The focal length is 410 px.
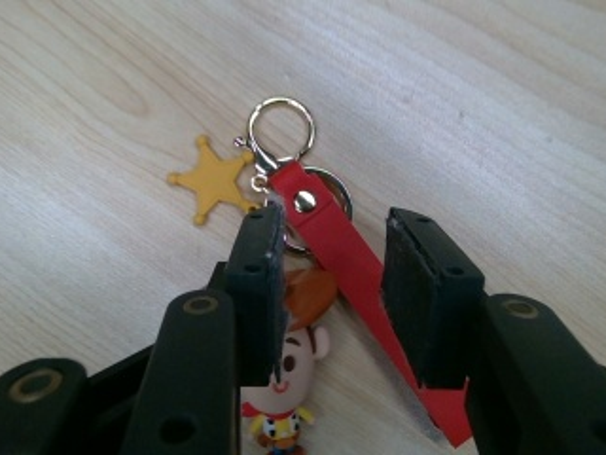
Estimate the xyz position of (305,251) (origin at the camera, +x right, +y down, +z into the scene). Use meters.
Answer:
(0.001, 0.008, 0.142)

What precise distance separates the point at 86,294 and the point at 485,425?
12.8 cm

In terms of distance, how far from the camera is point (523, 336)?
6.3 cm

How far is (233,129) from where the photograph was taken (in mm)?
142

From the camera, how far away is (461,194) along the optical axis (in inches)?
5.70

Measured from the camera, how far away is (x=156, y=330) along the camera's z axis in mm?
141

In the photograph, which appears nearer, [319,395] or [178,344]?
[178,344]

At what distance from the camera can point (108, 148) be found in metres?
0.140

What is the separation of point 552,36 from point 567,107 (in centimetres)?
2.5

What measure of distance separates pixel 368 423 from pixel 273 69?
0.128 metres

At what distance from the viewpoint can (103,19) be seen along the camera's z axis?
140 mm

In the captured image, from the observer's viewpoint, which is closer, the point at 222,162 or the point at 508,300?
the point at 508,300

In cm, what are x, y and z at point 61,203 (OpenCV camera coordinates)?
(-8.3, -0.8, 14.0)

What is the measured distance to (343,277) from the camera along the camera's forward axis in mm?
134

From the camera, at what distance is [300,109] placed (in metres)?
0.142

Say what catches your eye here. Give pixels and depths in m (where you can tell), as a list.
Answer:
- gold star (213, 179): 0.140 m
- metal ring (279, 120)
- red strap (345, 256): 0.134 m

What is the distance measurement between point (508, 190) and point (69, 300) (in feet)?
0.517
